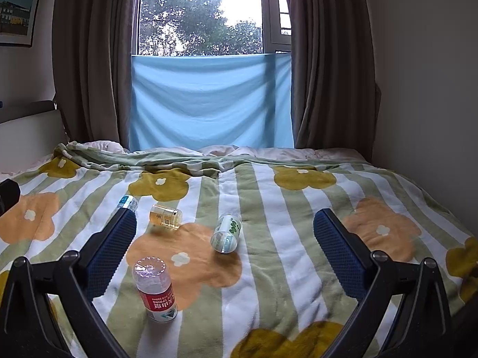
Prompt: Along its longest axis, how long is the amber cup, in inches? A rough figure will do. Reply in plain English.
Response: That's around 4 in.

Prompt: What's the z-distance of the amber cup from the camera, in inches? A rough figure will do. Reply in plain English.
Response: Maybe 21 in.

